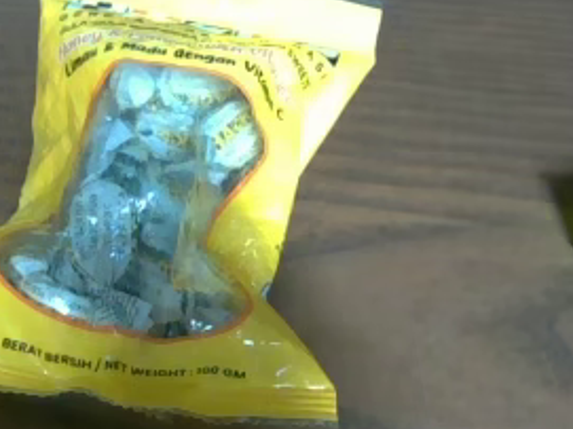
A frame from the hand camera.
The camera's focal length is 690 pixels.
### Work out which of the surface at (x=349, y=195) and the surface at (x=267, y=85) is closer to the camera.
The surface at (x=267, y=85)

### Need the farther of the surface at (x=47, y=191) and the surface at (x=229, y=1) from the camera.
The surface at (x=229, y=1)

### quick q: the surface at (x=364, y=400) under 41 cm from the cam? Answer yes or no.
Yes

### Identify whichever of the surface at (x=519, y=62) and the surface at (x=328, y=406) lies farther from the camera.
The surface at (x=519, y=62)

